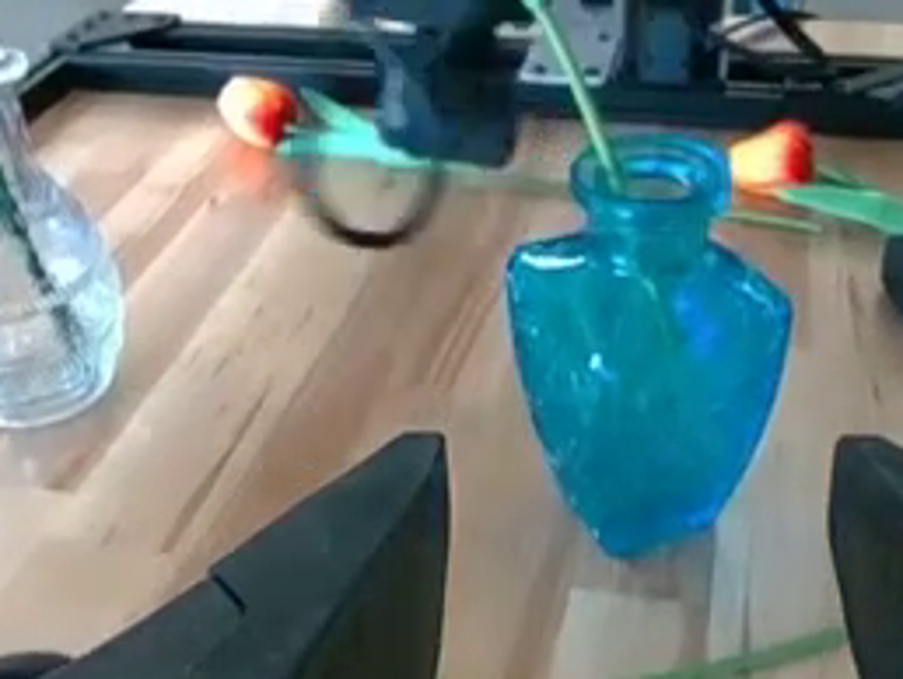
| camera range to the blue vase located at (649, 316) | 32.4 centimeters |
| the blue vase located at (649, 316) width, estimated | 8.1 centimeters |
